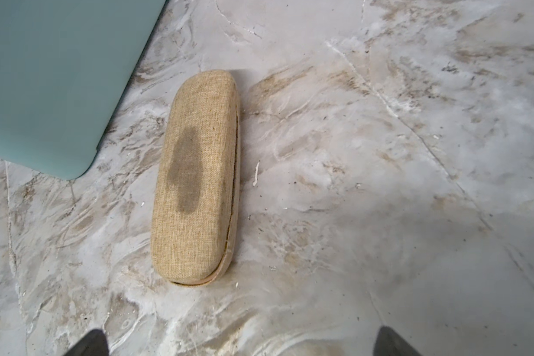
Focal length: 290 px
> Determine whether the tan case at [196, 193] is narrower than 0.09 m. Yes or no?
Yes.
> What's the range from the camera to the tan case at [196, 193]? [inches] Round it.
8 in.
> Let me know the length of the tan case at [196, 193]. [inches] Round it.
6 in.
